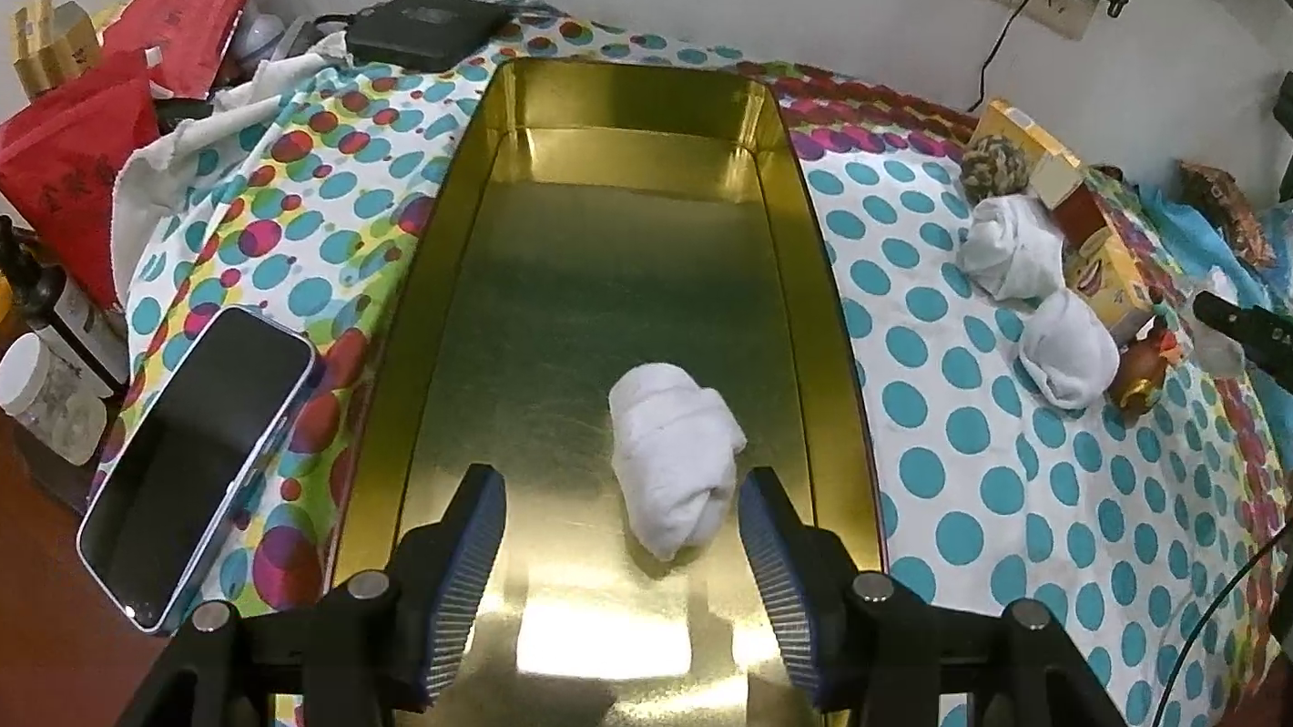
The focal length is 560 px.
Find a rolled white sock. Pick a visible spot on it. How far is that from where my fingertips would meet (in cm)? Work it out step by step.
Where the fingertips would meet: pixel (619, 472), depth ≈ 13.1 cm
Rolled white sock: pixel (674, 462), depth ≈ 16.0 cm
Forward = object depth − fingertip depth = 16.0 − 13.1 = 2.9 cm
Right of the fingertips ≈ 1.6 cm
Down from the fingertips ≈ 0.5 cm
Straight-line distance = √(forward² + right² + down²) = √(2.9² + 1.6² + 0.5²) = 3.3 cm
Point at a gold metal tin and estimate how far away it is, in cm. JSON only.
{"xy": [539, 133], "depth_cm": 32.2}
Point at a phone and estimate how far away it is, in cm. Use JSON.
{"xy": [191, 462], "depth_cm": 18.1}
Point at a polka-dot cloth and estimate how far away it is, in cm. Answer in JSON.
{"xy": [992, 445], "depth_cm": 22.1}
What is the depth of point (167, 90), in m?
0.318
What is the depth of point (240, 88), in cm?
32.5
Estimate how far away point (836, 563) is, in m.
0.083
